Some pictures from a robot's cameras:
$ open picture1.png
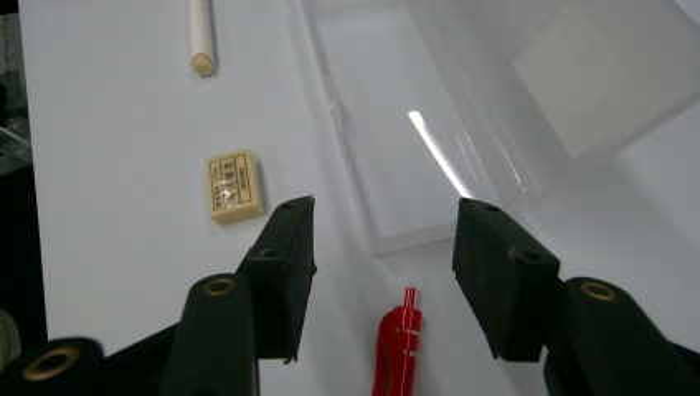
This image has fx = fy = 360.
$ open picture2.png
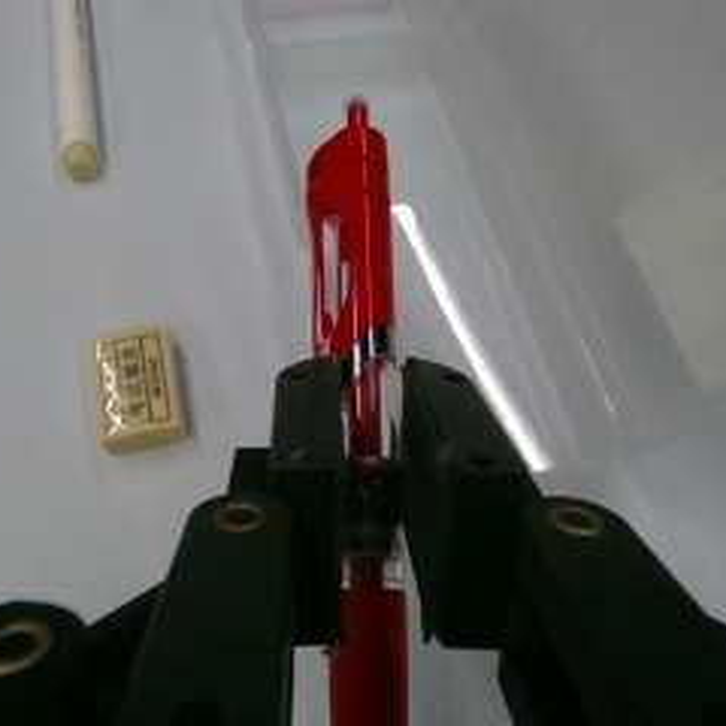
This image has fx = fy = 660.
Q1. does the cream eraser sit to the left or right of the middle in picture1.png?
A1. left

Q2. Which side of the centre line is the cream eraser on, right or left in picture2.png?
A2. left

